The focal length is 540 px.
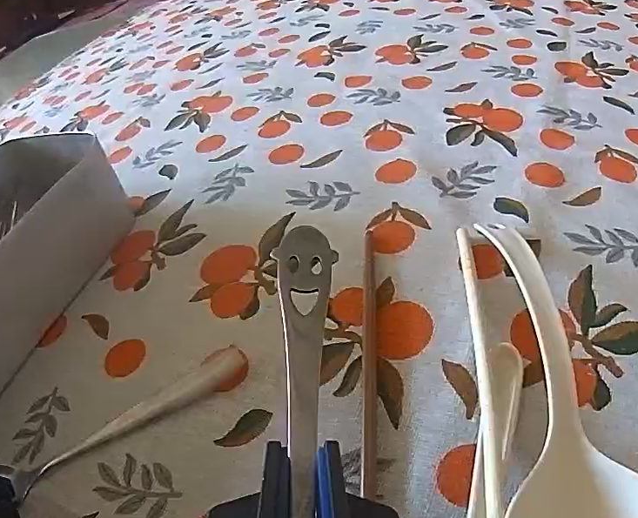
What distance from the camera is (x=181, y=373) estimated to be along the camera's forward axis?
0.204m

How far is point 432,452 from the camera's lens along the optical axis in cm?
15.9

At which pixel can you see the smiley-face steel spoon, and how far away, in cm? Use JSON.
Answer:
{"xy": [305, 334], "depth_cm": 14.9}

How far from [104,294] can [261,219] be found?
87 millimetres

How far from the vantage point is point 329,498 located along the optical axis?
0.309 ft

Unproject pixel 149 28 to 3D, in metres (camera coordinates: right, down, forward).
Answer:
(-0.222, -0.316, 0.649)

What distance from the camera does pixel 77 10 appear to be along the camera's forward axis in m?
1.678

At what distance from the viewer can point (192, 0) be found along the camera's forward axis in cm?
71.9

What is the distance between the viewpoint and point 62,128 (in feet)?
1.461

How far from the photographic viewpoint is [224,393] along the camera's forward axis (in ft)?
0.632

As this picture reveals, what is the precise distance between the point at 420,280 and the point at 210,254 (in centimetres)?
10.2

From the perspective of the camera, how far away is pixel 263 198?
0.918ft

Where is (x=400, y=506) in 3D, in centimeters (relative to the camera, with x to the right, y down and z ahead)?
(2.5, 7.4, 14.8)

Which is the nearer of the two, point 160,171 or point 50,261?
point 50,261

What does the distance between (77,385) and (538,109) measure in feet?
0.955

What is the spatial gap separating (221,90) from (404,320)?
0.279m

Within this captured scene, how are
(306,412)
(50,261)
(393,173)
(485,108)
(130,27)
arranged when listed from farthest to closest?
(130,27) > (485,108) > (393,173) > (50,261) > (306,412)

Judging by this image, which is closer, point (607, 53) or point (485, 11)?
point (607, 53)
